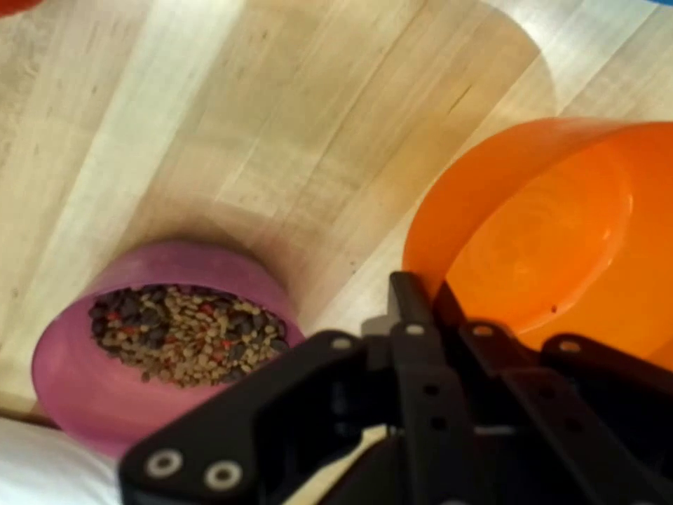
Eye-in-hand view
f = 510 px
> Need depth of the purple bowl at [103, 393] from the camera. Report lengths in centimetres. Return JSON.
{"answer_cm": 24.9}
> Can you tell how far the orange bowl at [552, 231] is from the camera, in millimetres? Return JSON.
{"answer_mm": 207}
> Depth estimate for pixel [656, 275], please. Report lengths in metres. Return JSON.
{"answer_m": 0.198}
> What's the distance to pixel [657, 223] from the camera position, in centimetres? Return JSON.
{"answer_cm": 19.2}
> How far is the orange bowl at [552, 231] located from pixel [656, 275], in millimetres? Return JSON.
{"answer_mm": 41}
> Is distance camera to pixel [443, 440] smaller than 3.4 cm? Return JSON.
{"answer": false}
